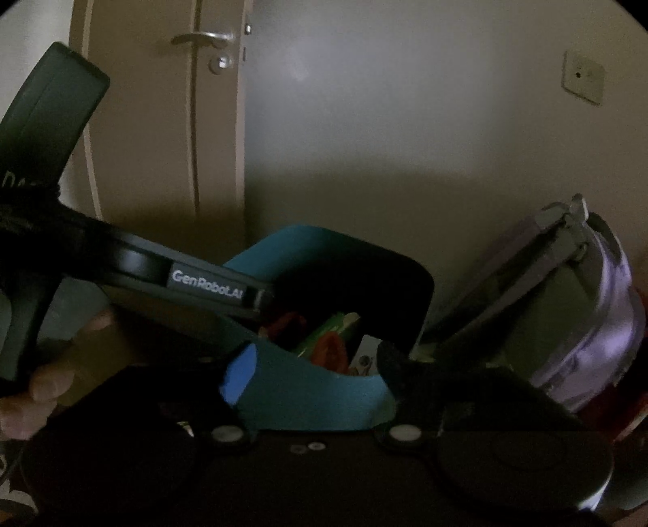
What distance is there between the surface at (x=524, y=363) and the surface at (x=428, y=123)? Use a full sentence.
The real-world distance between the surface at (x=524, y=363) and the surface at (x=428, y=123) is approximately 44.7 centimeters.
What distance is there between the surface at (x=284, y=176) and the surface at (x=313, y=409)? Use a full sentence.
The real-world distance between the surface at (x=284, y=176) and the surface at (x=313, y=409) is approximately 58.8 centimeters.
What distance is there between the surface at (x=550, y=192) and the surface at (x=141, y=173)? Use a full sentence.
The real-world distance between the surface at (x=550, y=192) and the surface at (x=141, y=173) is approximately 101.6 centimeters.
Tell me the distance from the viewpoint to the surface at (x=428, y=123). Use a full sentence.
The picture puts the surface at (x=428, y=123) at a depth of 49.5 centimeters.
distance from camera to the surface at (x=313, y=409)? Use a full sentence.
Along the camera's viewing axis, the surface at (x=313, y=409) is 27.0 centimeters out.
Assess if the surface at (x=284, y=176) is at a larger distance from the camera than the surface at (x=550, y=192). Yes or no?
Yes.
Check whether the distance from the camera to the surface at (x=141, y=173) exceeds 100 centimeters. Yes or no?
No.
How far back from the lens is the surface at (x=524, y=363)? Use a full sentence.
The range from the camera to the surface at (x=524, y=363) is 29.5 centimeters.
